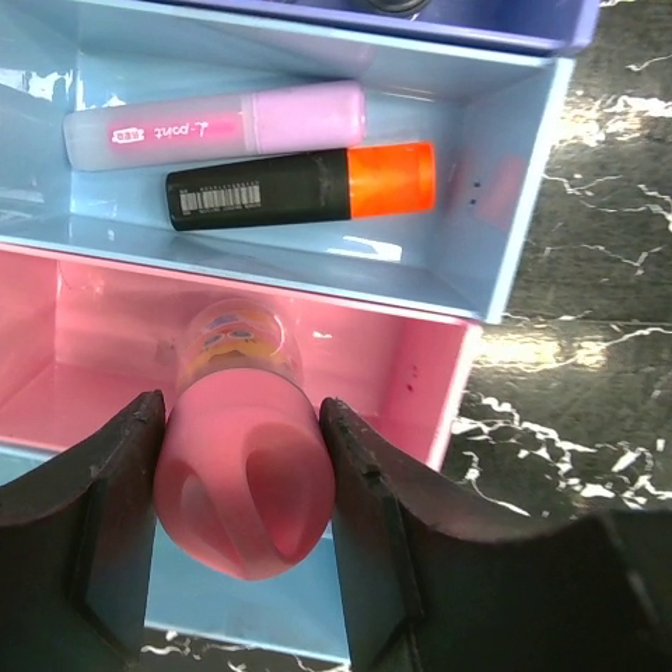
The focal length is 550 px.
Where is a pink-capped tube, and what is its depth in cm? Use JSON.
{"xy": [242, 497], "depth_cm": 11.6}
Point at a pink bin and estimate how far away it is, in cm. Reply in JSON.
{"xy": [16, 329], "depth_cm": 21.8}
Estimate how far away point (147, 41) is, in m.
0.190
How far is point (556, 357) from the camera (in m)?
0.246
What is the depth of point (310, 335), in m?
0.248
